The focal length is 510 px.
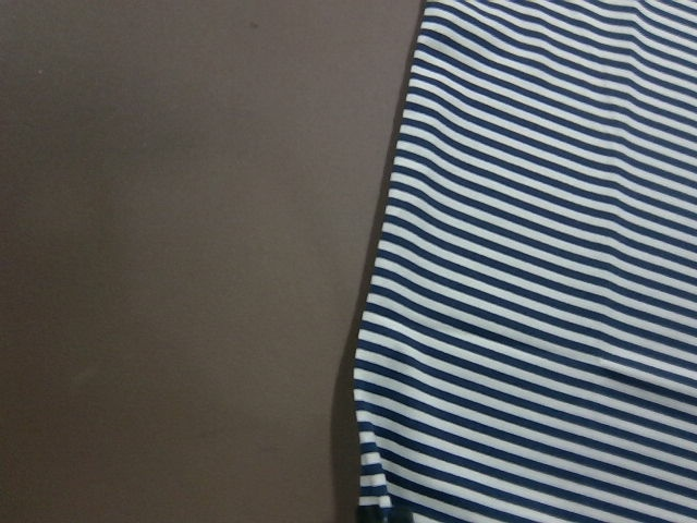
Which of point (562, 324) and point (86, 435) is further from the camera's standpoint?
point (562, 324)

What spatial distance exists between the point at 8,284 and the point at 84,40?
90 millimetres

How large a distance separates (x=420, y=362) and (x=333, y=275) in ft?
0.138

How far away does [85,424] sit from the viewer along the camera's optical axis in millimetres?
158

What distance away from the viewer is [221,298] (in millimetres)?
170

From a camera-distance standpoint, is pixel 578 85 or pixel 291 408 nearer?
pixel 291 408

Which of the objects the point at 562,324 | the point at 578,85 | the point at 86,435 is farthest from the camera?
the point at 578,85

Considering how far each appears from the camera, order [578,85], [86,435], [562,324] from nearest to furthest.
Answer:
1. [86,435]
2. [562,324]
3. [578,85]

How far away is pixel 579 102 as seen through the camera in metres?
0.204

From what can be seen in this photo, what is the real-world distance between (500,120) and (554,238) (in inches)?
1.97

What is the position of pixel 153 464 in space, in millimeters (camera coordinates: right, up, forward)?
(-61, -62, 158)

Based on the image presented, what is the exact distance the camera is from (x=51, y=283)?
0.165m

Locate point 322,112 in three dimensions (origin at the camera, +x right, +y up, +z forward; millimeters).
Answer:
(-10, 56, 186)

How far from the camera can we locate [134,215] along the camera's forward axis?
172mm

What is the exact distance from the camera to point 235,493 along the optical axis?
0.521ft

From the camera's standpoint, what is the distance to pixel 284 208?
7.01 inches

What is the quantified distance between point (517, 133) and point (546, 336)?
0.257ft

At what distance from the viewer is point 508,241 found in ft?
0.612

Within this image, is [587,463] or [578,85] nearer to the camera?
[587,463]

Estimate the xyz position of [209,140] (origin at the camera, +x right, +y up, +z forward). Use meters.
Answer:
(-0.049, 0.044, 0.179)

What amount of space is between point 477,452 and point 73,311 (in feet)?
0.461

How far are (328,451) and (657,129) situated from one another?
0.180 metres

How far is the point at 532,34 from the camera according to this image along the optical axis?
0.679 ft
